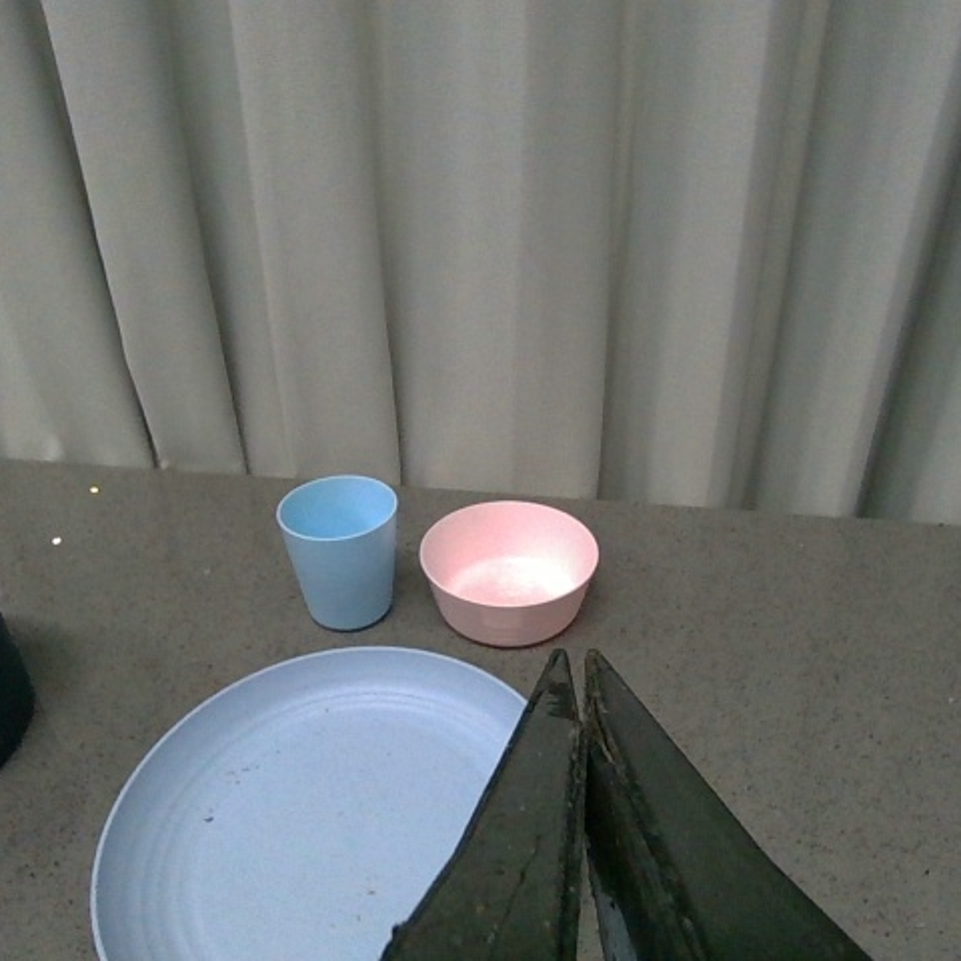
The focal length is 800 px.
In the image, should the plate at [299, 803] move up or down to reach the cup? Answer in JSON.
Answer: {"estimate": "up"}
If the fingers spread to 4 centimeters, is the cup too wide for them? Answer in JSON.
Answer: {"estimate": true}
